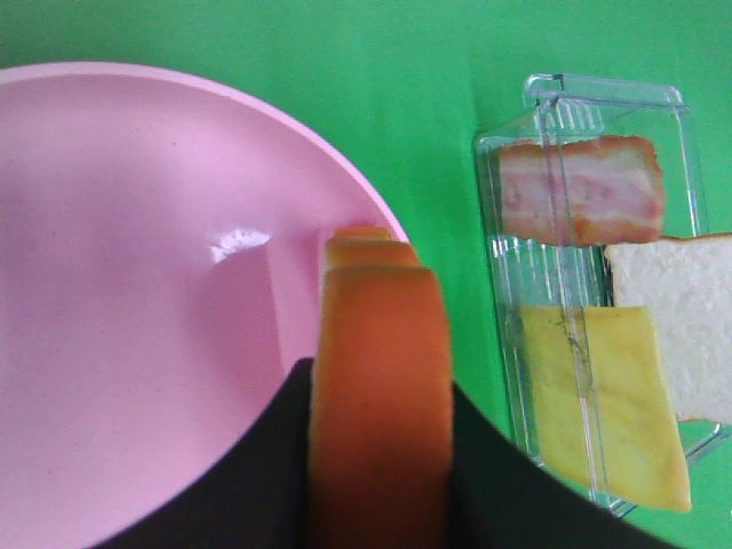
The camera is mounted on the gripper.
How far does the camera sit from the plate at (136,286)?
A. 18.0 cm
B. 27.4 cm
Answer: A.
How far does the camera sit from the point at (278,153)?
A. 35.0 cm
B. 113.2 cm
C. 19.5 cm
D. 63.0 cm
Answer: C.
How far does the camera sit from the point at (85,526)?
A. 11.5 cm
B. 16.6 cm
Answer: B.
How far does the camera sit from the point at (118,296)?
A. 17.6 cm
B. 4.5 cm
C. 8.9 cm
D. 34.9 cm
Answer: A.
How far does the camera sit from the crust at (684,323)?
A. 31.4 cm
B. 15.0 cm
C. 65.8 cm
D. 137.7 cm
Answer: A.
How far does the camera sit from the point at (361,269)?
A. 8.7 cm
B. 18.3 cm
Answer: A.
